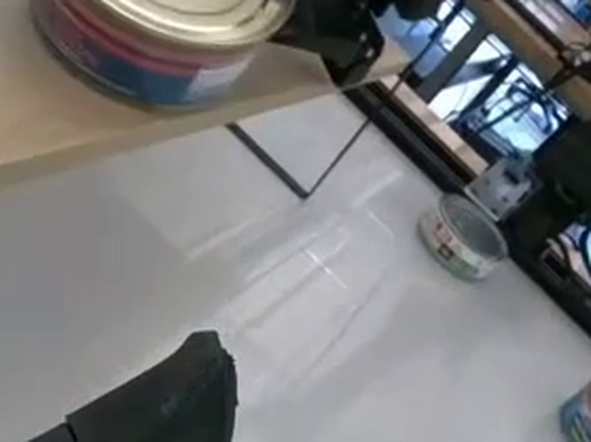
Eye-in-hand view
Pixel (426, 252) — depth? 64.1 centimetres
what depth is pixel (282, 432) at 39.1 centimetres
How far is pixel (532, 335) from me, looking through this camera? 64.8 centimetres
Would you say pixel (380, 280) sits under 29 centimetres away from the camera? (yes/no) no
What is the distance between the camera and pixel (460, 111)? 259.3 centimetres
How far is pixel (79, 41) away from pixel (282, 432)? 24.6 centimetres
